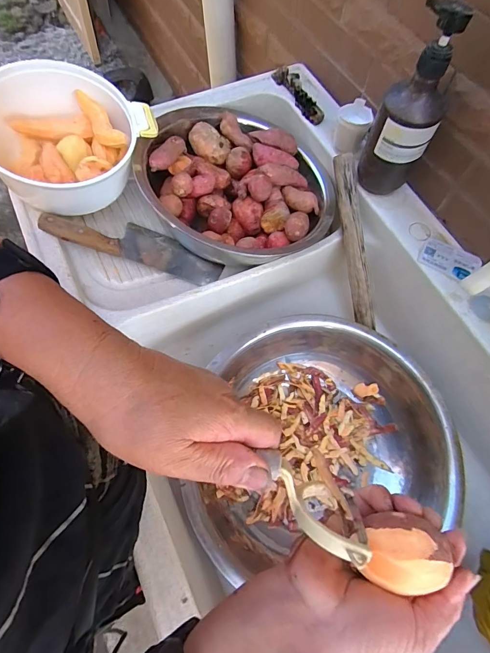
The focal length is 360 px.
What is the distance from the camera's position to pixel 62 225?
53.5 cm

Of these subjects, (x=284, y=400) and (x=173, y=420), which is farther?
(x=284, y=400)

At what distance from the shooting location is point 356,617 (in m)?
0.20

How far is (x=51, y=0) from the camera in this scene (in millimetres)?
1939

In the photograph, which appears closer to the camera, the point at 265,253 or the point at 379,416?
the point at 265,253

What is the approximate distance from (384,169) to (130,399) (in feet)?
1.72

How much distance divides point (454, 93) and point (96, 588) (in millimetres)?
678

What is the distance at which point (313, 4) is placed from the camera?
63.7 cm

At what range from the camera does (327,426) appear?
0.66 m

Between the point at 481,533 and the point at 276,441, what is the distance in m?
0.58

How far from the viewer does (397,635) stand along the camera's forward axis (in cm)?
20.2

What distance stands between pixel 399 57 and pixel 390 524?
24.06 inches

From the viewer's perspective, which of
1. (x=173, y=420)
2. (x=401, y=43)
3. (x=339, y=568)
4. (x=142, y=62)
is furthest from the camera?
(x=142, y=62)

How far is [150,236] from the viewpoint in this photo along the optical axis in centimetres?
60.8

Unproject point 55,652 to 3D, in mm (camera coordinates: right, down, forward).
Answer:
(-95, 164, 191)

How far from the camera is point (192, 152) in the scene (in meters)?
0.67

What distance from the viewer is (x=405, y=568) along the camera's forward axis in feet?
0.71

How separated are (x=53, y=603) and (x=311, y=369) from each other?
551mm

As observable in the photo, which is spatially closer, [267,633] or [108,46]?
[267,633]

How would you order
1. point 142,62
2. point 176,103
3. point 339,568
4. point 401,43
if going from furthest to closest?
1. point 142,62
2. point 176,103
3. point 401,43
4. point 339,568

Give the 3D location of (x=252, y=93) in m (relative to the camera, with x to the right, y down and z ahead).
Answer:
(0.016, -0.460, 0.691)

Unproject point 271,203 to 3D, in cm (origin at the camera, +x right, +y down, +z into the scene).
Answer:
(4.8, -21.9, 63.3)

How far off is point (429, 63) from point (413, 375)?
1.444 feet
